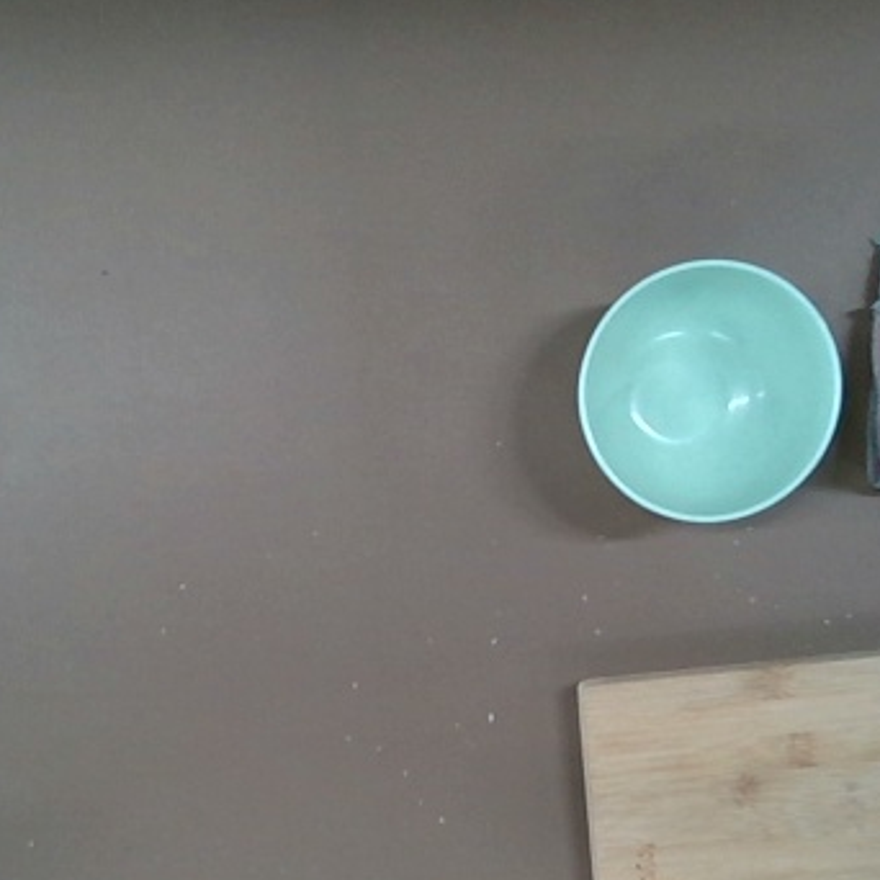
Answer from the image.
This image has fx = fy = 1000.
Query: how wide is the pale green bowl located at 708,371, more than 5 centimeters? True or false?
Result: true
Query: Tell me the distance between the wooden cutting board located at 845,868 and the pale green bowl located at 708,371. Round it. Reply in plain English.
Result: 27 centimeters
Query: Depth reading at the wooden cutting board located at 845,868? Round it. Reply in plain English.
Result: Depth: 52 centimeters.
